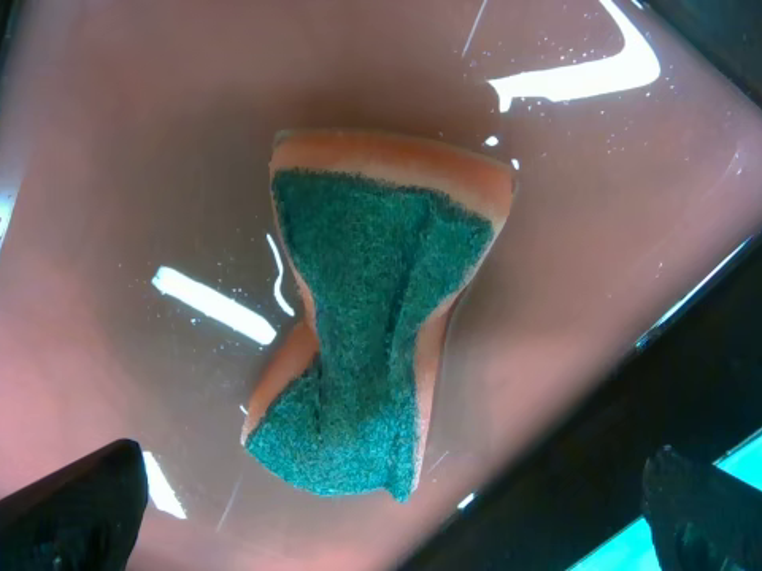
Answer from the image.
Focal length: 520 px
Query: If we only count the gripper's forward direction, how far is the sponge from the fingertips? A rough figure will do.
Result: about 0.03 meters
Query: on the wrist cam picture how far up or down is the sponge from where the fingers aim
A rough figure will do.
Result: up by 0.04 meters
